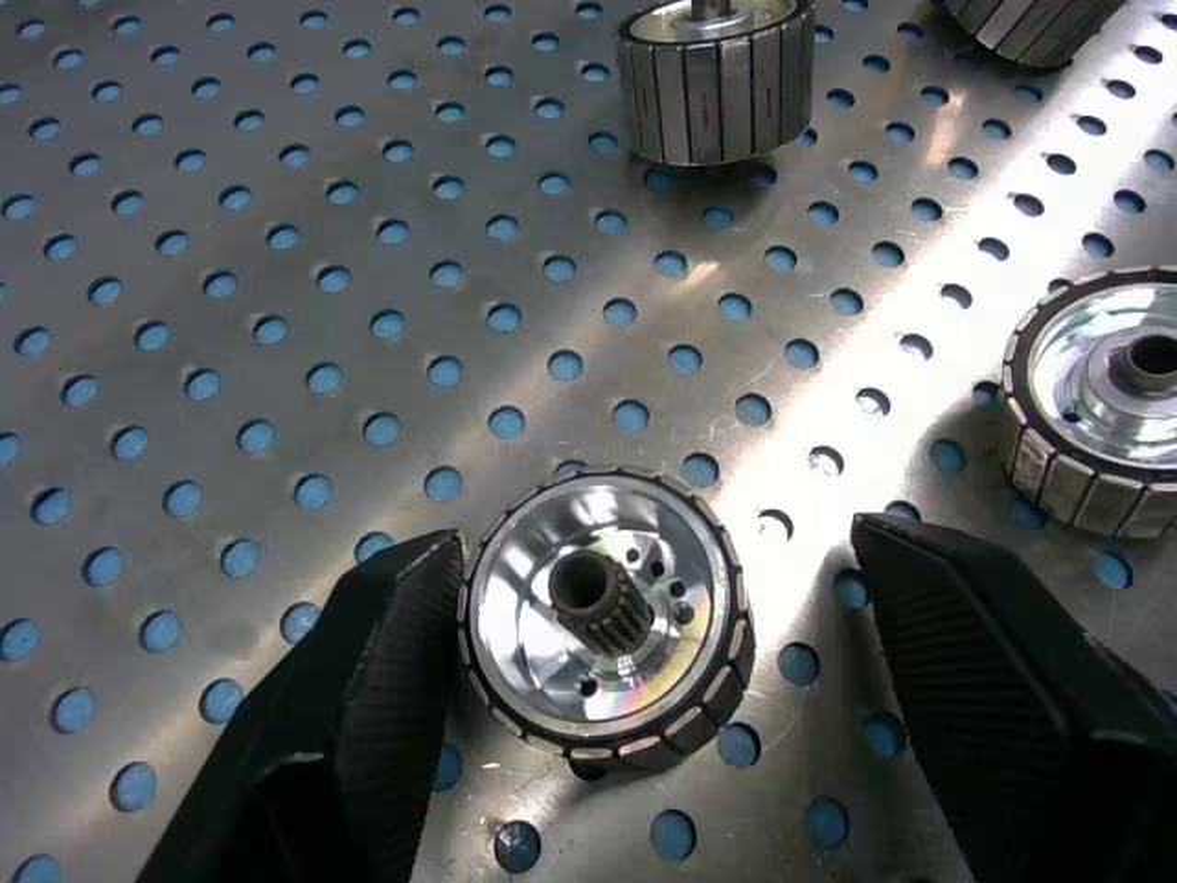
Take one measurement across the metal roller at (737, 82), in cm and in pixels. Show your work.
Physical span ≈ 3.6 cm
Edge pixels: (622, 82), (810, 82)
Span in the image = 810 - 622 = 188 px
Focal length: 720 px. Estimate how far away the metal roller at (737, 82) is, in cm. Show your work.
Depth = focal length × physical span / span in the image = 720 × 3.6 / 188 = 13.8 cm
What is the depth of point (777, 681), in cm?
10.4
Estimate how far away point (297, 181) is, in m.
0.149
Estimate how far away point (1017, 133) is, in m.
0.151
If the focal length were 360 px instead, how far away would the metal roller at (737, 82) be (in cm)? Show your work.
Depth = focal length × physical span / span in the image = 360 × 3.6 / 188 = 6.9 cm
